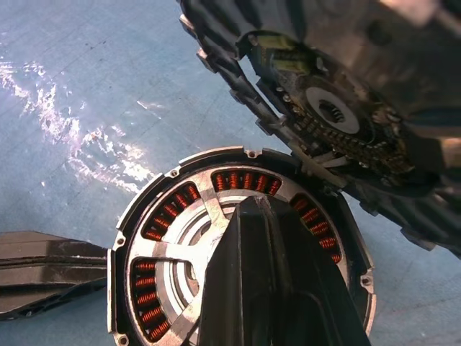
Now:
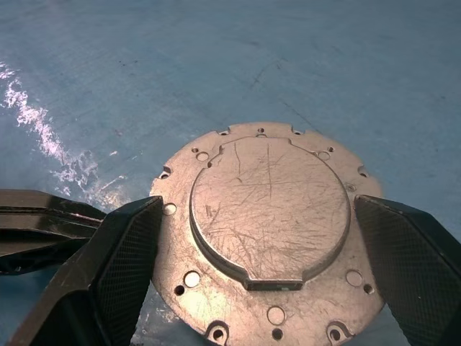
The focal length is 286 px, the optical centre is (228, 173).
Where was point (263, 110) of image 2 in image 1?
hidden
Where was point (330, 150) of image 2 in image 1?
moved
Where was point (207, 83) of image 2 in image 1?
[185, 64]
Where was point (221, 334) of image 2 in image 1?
out of view
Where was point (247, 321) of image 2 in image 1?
out of view
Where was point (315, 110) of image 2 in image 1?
hidden
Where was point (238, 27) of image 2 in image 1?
out of view
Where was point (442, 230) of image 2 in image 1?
on the gripper
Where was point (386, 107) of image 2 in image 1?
hidden
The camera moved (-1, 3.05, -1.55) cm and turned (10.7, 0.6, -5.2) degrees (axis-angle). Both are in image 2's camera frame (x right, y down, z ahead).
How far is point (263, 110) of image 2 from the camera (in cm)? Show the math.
In image 1: hidden, so can't triangulate
Estimated depth ≈ 20.2 cm
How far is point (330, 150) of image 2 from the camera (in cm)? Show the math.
In image 1: it moved, so can't triangulate
Estimated depth ≈ 11.7 cm
